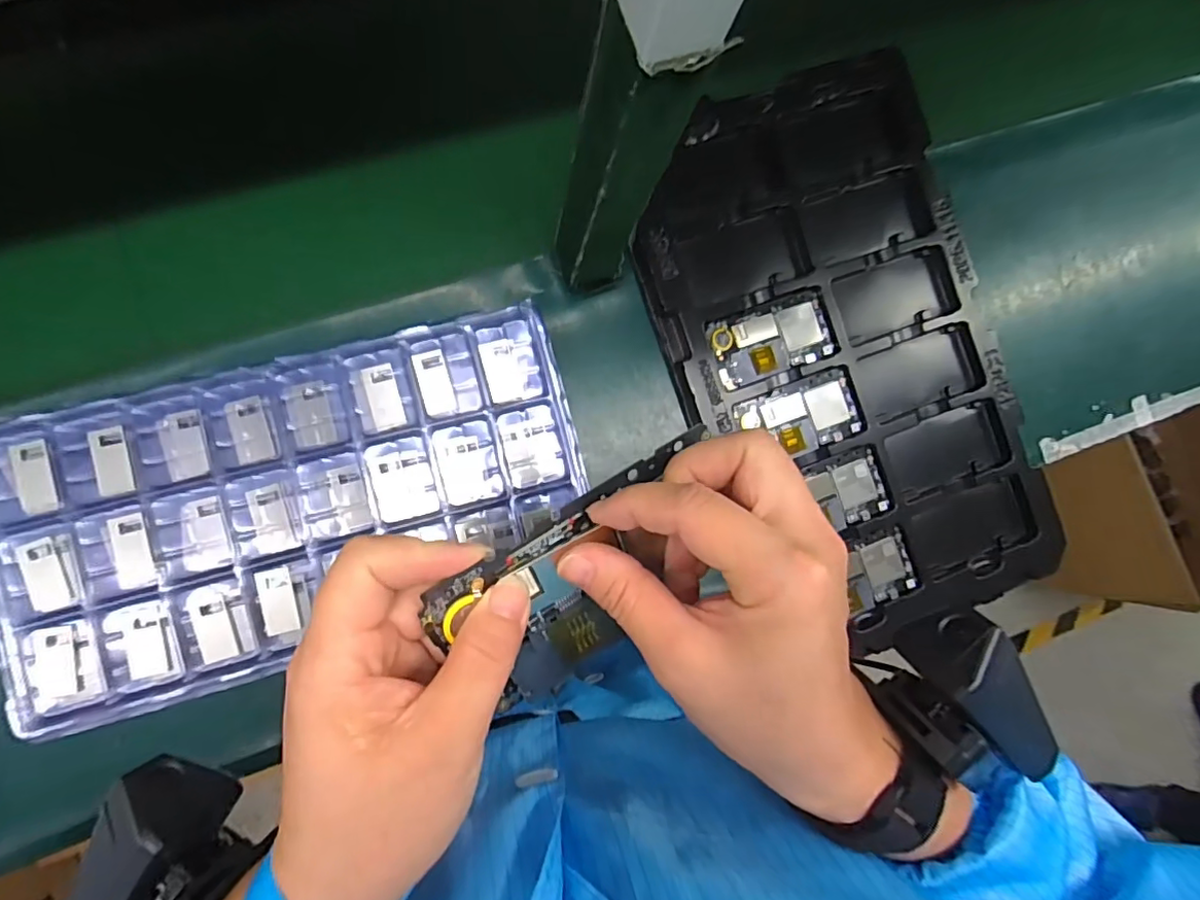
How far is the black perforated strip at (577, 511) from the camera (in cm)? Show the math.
Opposite edges: (500, 571), (711, 434)
Physical size ≈ 9.3 cm
Apparent size = √((711 - 500)² + (571 - 434)²) = 252 px
Focal length ≈ 580 px
Distance from the camera = focal length · physical size / apparent size = 580 · 9.3 / 252 = 21.4 cm
